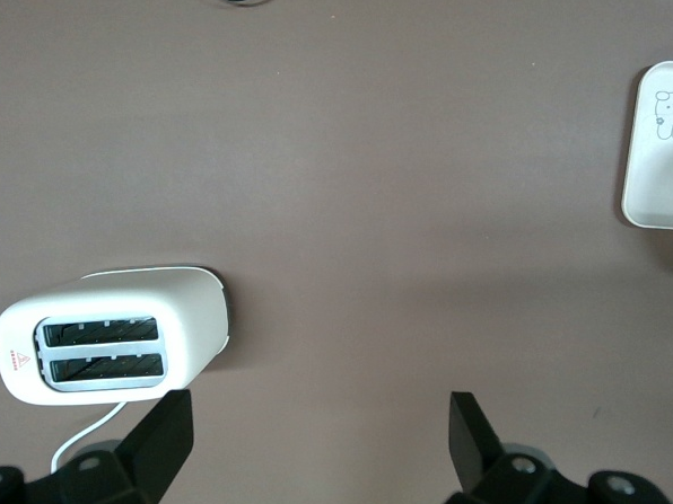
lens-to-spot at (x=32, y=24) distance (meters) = 0.602
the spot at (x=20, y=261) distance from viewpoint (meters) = 0.645
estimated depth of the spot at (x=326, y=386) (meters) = 0.649
